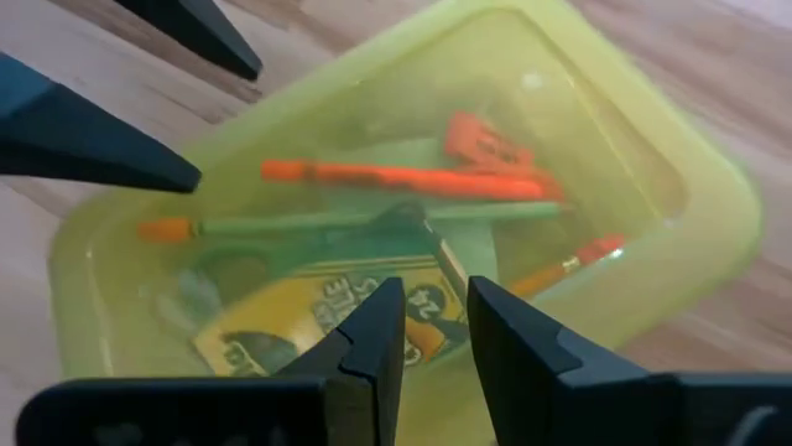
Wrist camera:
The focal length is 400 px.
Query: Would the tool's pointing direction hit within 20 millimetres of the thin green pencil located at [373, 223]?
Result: No
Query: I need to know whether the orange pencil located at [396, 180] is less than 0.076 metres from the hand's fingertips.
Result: No
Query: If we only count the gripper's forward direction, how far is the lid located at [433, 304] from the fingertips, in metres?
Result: Approximately 0.076 metres.
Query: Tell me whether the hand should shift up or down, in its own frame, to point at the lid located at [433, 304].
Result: Go down.
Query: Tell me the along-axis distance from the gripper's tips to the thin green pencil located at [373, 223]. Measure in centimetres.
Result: That'd be 9.5 centimetres.
